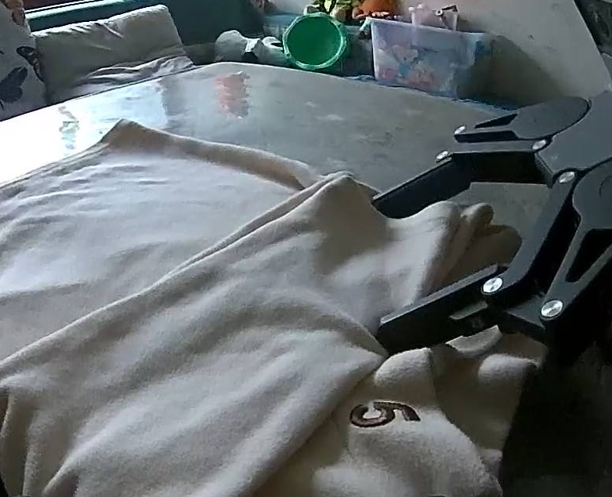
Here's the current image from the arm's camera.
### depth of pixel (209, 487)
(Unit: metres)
Around 0.140 metres.

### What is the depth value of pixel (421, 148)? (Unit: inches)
Around 18.2 inches.

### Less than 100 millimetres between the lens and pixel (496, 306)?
No.

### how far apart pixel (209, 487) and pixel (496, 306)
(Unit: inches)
Around 4.3 inches.

